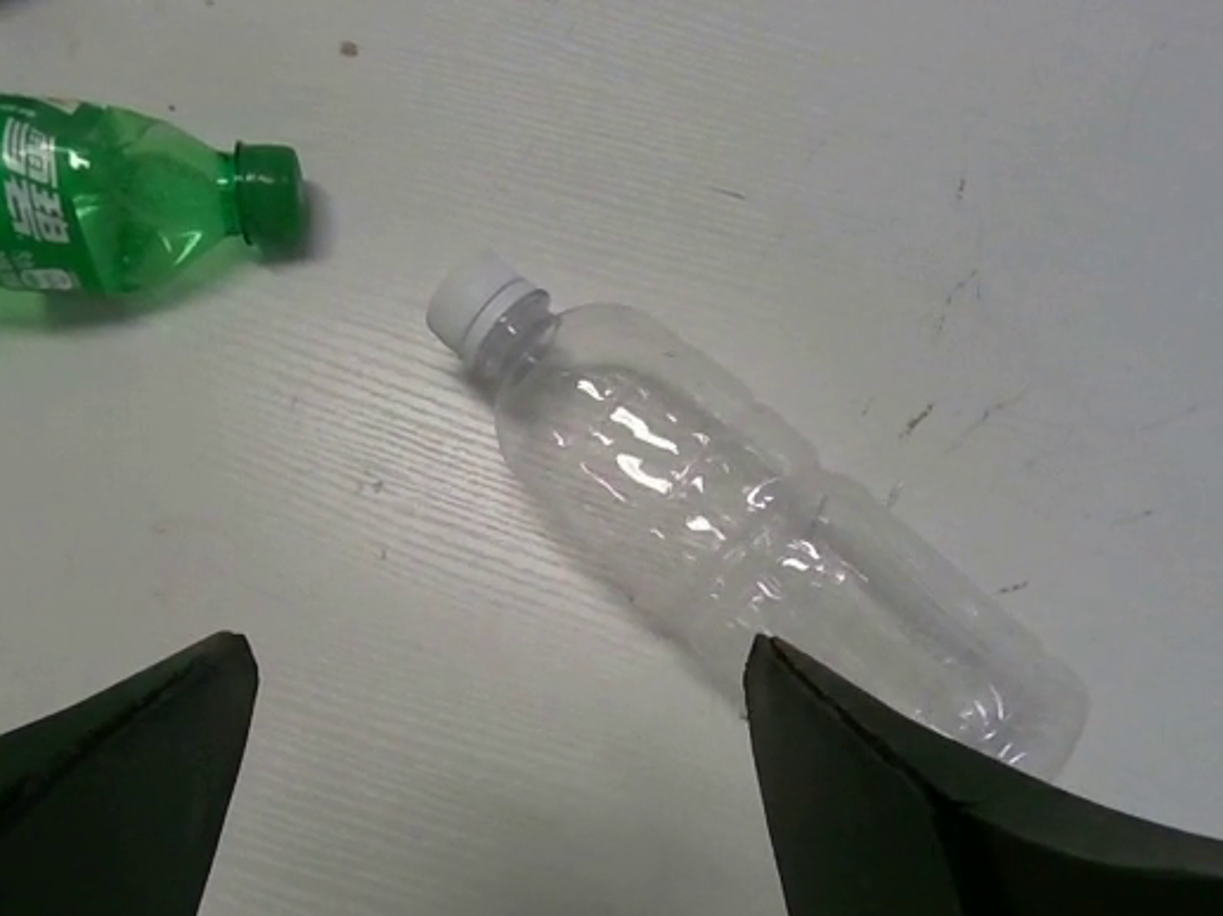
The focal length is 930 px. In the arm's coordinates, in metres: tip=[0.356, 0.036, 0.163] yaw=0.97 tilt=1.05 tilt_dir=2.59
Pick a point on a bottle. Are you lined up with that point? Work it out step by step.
Bottle: pixel (703, 505)
Going straight down, the gripper lands at: (553, 678)
Error right in the picture ≈ 0.047 m
Error up in the picture ≈ 0.055 m
Picture right, in the arm's axes = (cos(yaw), sin(yaw)) = (cos(0.97), sin(0.97)) = (0.565, 0.825)
Picture up, in the arm's axes = (-sin(yaw), cos(yaw)) = (-0.825, 0.565)
Move = error right · picture right + error up · picture up = 0.047 · (0.565, 0.825) + 0.055 · (-0.825, 0.565) = (-0.019, 0.070) m
New position = tip + move = (0.356, 0.036) + (-0.019, 0.070) = (0.337, 0.106) m
Length of the move = √((-0.019)² + 0.070²) = 0.073 m
Lined up (within 0.02 m)? 0.073 ≥ 0.02, so no
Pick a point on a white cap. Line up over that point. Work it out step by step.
White cap: pixel (471, 301)
Going straight down, the gripper lands at: (553, 678)
Error right in the picture ≈ -0.021 m
Error up in the picture ≈ 0.105 m
Picture right, in the arm's axes = (cos(yaw), sin(yaw)) = (cos(0.97), sin(0.97)) = (0.565, 0.825)
Picture up, in the arm's axes = (-sin(yaw), cos(yaw)) = (-0.825, 0.565)
Move = error right · picture right + error up · picture up = -0.021 · (0.565, 0.825) + 0.105 · (-0.825, 0.565) = (-0.098, 0.042) m
New position = tip + move = (0.356, 0.036) + (-0.098, 0.042) = (0.258, 0.078) m
Length of the move = √((-0.098)² + 0.042²) = 0.107 m
Lined up before moving (within 0.02 m)? 0.107 ≥ 0.02, so no
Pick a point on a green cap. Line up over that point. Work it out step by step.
Green cap: pixel (266, 171)
Going straight down, the gripper lands at: (553, 678)
Error right in the picture ≈ -0.091 m
Error up in the picture ≈ 0.158 m
Picture right, in the arm's axes = (cos(yaw), sin(yaw)) = (cos(0.97), sin(0.97)) = (0.565, 0.825)
Picture up, in the arm's axes = (-sin(yaw), cos(yaw)) = (-0.825, 0.565)
Move = error right · picture right + error up · picture up = -0.091 · (0.565, 0.825) + 0.158 · (-0.825, 0.565) = (-0.182, 0.014) m
New position = tip + move = (0.356, 0.036) + (-0.182, 0.014) = (0.174, 0.050) m
Length of the move = √((-0.182)² + 0.014²) = 0.183 m
Lined up before moving (within 0.02 m)? 0.183 ≥ 0.02, so no
